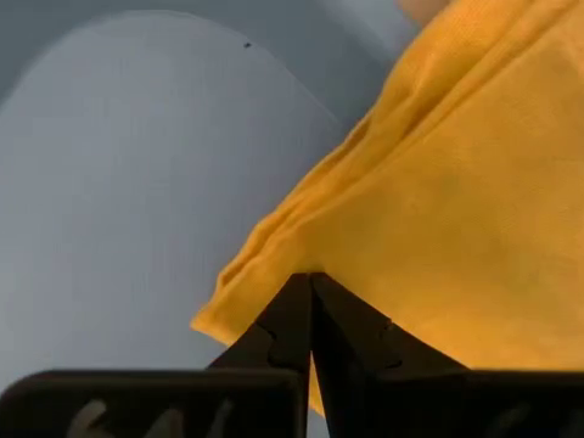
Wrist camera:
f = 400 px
**Question:** the point at (286, 202) or the point at (290, 358) nearer to camera
**Answer:** In this photo, of the point at (286, 202) and the point at (290, 358), the one closer to the camera is the point at (290, 358).

**Question:** Which is at a greater distance from the camera, the point at (444, 419) or the point at (295, 211)?
**Answer:** Looking at the point at (444, 419) and the point at (295, 211), the one further back is the point at (295, 211).

**Question:** What's the z-distance of the point at (349, 72) from the camera?
**Answer:** Relative to the camera, the point at (349, 72) sits at a depth of 86 mm.

**Question:** what depth is the point at (510, 360) at
**Answer:** The point at (510, 360) sits 111 mm from the camera.

**Question:** So how far is the point at (295, 211) from the point at (290, 358)?
**Answer:** From the point at (295, 211) to the point at (290, 358) it is 41 mm.

**Question:** Looking at this photo, what's the depth of the point at (48, 209)?
**Answer:** The image puts the point at (48, 209) at a depth of 93 mm.

**Question:** Can you estimate how far the point at (349, 72) is from the point at (48, 209)?
**Answer:** The direct distance between the point at (48, 209) and the point at (349, 72) works out to 79 mm.

